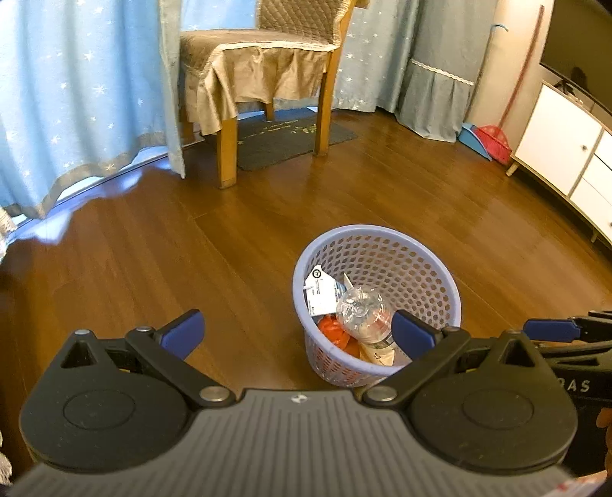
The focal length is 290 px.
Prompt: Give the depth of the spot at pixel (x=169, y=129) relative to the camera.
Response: About 669 mm

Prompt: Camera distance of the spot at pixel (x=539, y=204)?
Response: About 1065 mm

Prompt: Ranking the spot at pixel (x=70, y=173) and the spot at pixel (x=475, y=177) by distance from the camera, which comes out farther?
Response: The spot at pixel (x=475, y=177)

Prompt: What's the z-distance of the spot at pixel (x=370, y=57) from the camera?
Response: About 1176 mm

